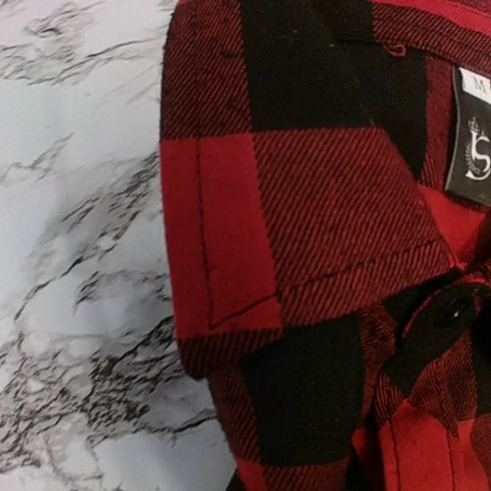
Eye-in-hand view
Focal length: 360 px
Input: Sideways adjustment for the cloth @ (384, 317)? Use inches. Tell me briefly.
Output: The lateral offset of the cloth @ (384, 317) from the gripper fingertips is 0.7 inches right.
